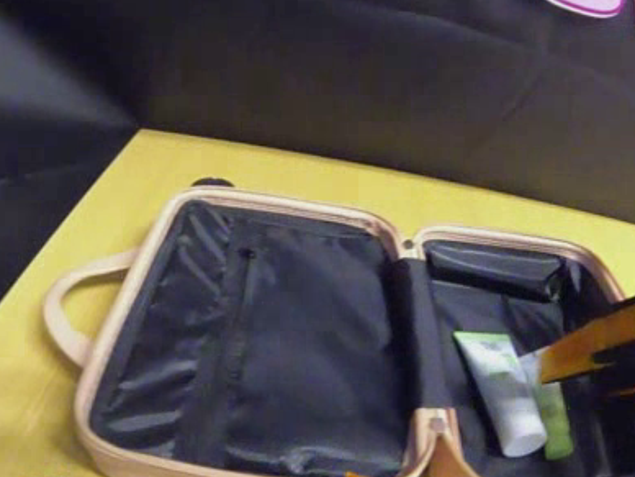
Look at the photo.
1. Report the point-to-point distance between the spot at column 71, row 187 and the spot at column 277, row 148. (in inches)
11.5
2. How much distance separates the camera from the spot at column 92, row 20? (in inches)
20.5
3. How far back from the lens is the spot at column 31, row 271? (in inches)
17.6
